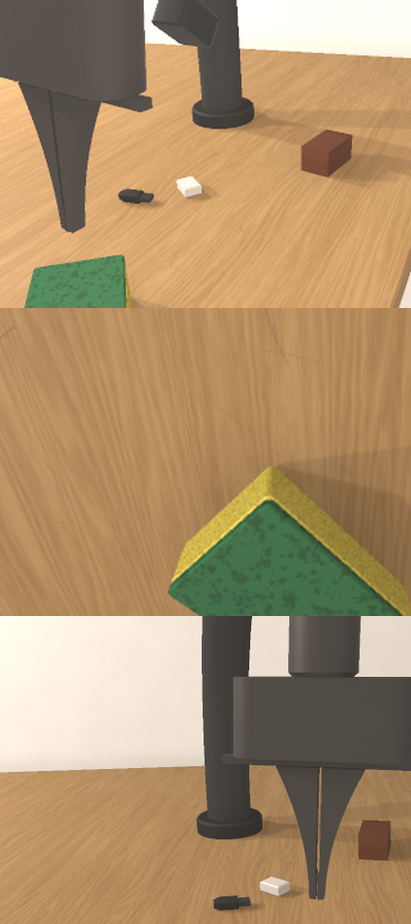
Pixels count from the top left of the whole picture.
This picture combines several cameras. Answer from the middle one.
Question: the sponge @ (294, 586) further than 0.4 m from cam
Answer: No

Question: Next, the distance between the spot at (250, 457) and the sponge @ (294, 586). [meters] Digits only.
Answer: 0.060

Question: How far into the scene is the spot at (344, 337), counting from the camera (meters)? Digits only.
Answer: 0.167

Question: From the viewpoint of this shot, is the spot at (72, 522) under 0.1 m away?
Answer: No

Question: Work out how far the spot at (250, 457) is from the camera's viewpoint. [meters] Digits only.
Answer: 0.193

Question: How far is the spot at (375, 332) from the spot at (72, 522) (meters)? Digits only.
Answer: 0.162

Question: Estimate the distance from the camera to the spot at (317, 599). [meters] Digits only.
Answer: 0.172

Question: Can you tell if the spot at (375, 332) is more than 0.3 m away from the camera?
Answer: No

